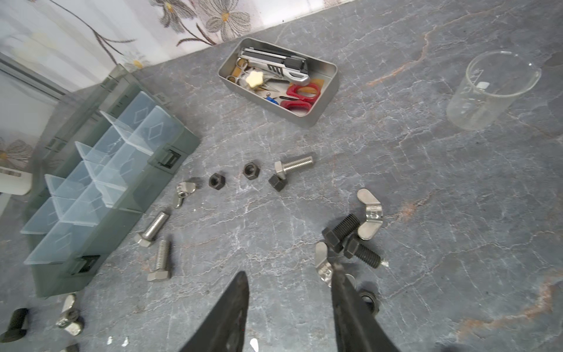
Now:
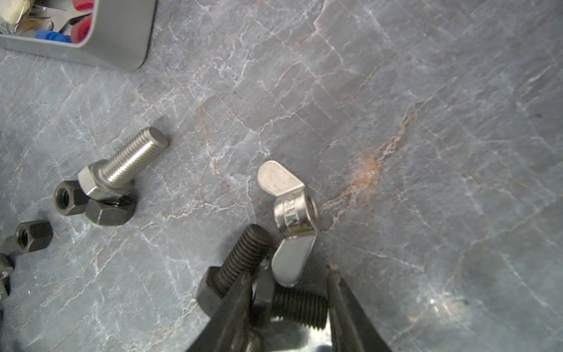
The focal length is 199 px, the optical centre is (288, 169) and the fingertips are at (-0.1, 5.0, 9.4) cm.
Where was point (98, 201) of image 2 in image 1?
[278, 177]
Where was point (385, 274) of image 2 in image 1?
[407, 255]
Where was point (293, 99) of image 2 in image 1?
[381, 168]
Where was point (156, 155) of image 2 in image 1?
[305, 167]
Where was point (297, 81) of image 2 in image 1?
[385, 161]
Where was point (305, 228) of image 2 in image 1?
[379, 218]
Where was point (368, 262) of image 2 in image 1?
[400, 248]
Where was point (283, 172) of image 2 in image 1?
[370, 195]
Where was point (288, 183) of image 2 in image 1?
[373, 200]
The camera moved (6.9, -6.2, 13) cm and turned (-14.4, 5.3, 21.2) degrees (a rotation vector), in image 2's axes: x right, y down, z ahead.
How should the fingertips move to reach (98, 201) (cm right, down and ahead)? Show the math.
Same point in image 1: (278, 177)
Lens distortion: small
Corrected for the turn = (278, 177) rotated by (14.4, -5.3, -21.2) degrees = (254, 134)
Shift in x = 254 - 98 = 156 px
Pixels from centre = 254 - 288 = -34 px
Depth = (focal length * move right - pixels from centre * move ahead) / shift = (199 * 6.9 - (-34) * 13) / 156 = (1373.1 - (-442)) / 156 = 1815.1 / 156 = 11.6 cm
Right of the camera = (x - centre x) * depth / focal length = (98 - 288) * 11.6 / 199 = -11.1 cm
Down from the camera = (y - centre y) * depth / focal length = (201 - 169) * 11.6 / 199 = 1.9 cm
From the fingertips = (right, down, depth) - fingertips = (-11.1, 1.9, 11.6) - (-0.1, 5.0, 9.4) = (-11.0, -3.1, 2.2) cm
Would closing now pinch that exact spot? no
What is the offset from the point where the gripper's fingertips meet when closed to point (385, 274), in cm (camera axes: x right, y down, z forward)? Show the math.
Same point in image 1: (407, 255)
Lens distortion: small
Corrected for the turn = (407, 255) rotated by (14.4, -5.3, -21.2) degrees = (391, 159)
Shift in y = 159 - 274 = -115 px
Pixels from centre = 159 - 169 = -10 px
Depth = (focal length * move down - pixels from centre * move ahead) / shift = (199 * (-6.2) - (-10) * 13) / (-115) = (-1233.8 - (-130)) / (-115) = -1103.8 / (-115) = 9.6 cm
Right of the camera ~ 4.6 cm
Down from the camera ~ 4.8 cm
From the fingertips = (right, down, depth) - fingertips = (4.6, 4.8, 9.6) - (-0.1, 5.0, 9.4) = (4.7, -0.2, 0.2) cm
Would closing now pinch that exact spot? maybe
